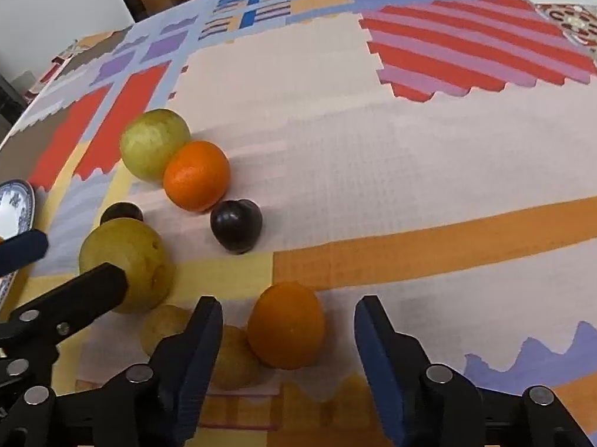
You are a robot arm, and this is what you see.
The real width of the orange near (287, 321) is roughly 2.9 cm.
